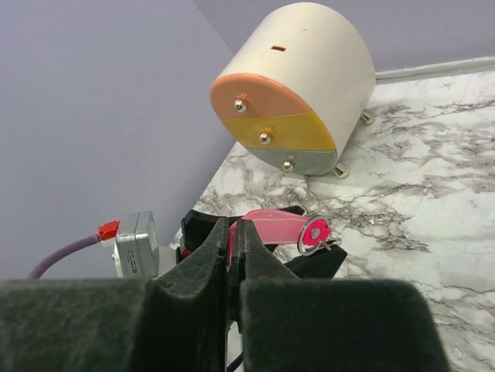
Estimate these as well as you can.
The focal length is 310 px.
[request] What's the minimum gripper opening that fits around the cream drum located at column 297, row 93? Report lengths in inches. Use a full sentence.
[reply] The true width of the cream drum located at column 297, row 93 is 8.8 inches.
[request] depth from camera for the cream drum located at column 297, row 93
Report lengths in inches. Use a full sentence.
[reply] Looking through the camera, the cream drum located at column 297, row 93 is about 15.9 inches away.
